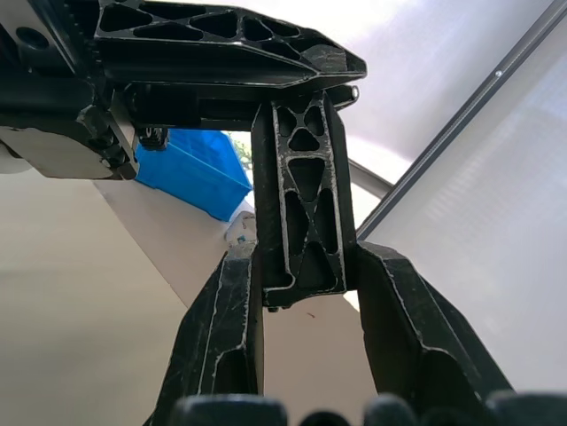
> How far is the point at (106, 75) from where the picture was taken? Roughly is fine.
Depth: 9 centimetres.
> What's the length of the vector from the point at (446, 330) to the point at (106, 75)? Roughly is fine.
~10 centimetres
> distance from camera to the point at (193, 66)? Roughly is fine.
I'd say 9 centimetres.
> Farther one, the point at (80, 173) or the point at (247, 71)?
The point at (80, 173) is deeper.
